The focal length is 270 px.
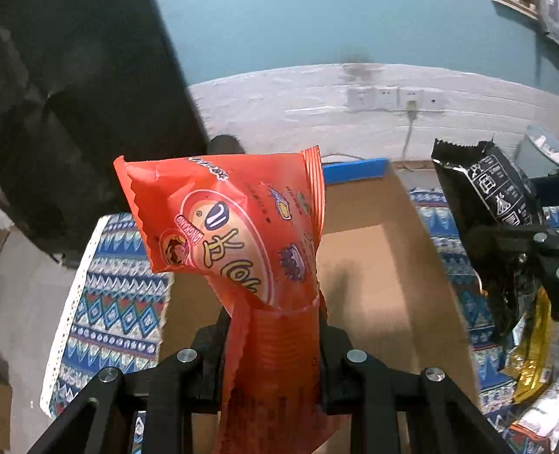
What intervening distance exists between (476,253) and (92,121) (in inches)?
23.12

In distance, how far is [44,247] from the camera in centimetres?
72.5

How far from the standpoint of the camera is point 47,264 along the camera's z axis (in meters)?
0.969

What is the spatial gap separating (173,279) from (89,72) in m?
0.469

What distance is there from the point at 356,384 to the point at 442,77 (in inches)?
36.73

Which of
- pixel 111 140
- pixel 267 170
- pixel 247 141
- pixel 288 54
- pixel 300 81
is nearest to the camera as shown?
pixel 267 170

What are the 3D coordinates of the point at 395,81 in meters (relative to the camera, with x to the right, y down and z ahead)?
(0.367, -0.461, 0.689)

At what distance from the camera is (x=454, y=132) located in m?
0.786

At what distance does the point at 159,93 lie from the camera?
60.3 centimetres

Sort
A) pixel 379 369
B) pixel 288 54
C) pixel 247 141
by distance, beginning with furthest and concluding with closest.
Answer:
pixel 247 141, pixel 288 54, pixel 379 369

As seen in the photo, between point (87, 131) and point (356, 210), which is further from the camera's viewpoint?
point (87, 131)

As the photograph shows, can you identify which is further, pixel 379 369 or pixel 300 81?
pixel 300 81

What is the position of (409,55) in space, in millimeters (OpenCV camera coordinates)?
(399, -523, 611)

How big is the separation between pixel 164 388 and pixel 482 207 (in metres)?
0.144

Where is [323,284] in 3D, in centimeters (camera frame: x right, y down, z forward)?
(5.3, 6.9, 31.2)

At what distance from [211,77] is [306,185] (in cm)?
80.3

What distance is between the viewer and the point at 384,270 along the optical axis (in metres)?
0.306

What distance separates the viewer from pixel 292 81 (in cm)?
73.5

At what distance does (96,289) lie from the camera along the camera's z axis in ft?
1.180

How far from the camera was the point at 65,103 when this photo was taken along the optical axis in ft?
1.051

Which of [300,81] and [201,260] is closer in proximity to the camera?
[201,260]

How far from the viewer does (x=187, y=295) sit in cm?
23.7

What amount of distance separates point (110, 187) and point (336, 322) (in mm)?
500
